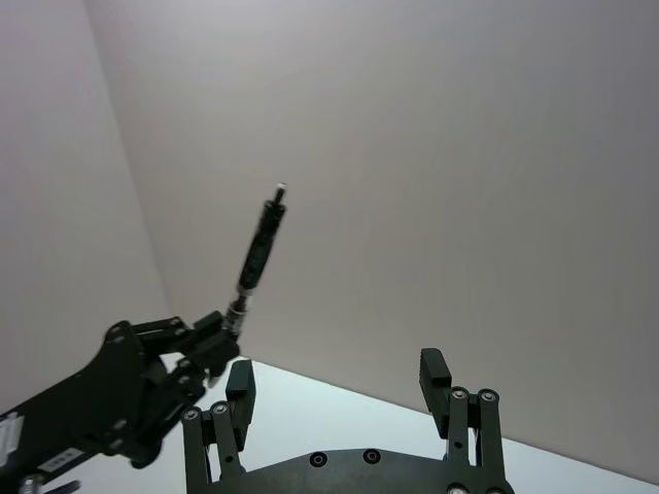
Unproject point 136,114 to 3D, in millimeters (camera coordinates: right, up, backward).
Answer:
(-385, 268, -812)

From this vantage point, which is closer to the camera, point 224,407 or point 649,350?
point 224,407

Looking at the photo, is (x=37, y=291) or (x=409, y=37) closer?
(x=409, y=37)

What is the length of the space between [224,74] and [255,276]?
0.505 metres

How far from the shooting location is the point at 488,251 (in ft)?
1.500

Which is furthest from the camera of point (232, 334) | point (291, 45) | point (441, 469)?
point (291, 45)

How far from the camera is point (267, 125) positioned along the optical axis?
23.83 inches

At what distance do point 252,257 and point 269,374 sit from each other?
0.589 metres

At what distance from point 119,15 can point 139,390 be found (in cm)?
77.2

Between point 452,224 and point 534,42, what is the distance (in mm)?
198

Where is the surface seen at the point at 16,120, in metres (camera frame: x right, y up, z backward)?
(-0.546, 0.223, -0.708)

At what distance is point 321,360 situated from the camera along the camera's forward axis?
69.3 centimetres

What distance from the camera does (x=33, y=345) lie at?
0.766 m

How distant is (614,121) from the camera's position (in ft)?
1.153

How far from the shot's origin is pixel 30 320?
75.7 centimetres

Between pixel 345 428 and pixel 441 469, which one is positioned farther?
pixel 345 428

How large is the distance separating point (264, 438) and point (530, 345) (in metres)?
0.391

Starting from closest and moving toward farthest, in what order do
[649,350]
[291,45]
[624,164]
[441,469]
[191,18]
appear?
[441,469] < [624,164] < [649,350] < [291,45] < [191,18]

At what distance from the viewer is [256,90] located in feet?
1.956

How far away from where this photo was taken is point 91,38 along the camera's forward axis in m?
0.783

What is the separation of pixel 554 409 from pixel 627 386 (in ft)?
0.273

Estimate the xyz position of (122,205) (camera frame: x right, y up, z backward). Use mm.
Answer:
(-439, 90, -863)

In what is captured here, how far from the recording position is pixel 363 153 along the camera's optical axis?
520 mm
